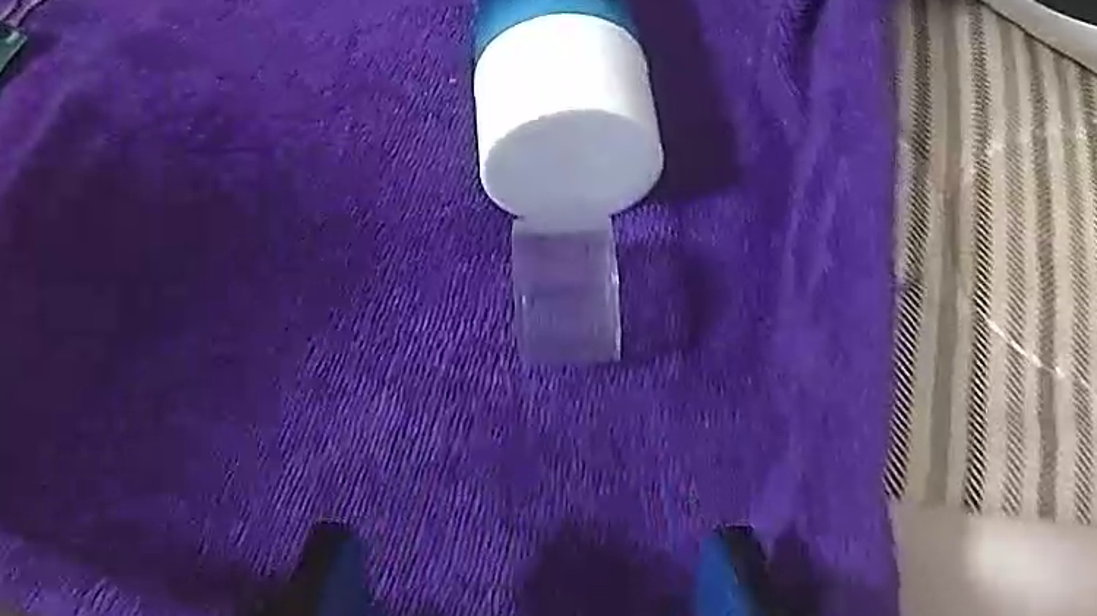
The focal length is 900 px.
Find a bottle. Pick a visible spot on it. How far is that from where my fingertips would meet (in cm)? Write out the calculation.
Where the fingertips would meet: at (541, 566), depth ~ 12.9 cm
Bottle: at (560, 57), depth ~ 16.6 cm
Forward = object depth - fingertip depth = 16.6 - 12.9 = 3.7 cm
Right of the fingertips ~ 0.4 cm
Down from the fingertips ~ -8.6 cm
Total distance = sqrt(forward**2 + right**2 + down**2) = sqrt(3.7**2 + 0.4**2 + (-8.6)**2) = 9.4 cm
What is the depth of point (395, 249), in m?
0.192
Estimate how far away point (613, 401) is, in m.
0.168
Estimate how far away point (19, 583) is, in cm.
12.8
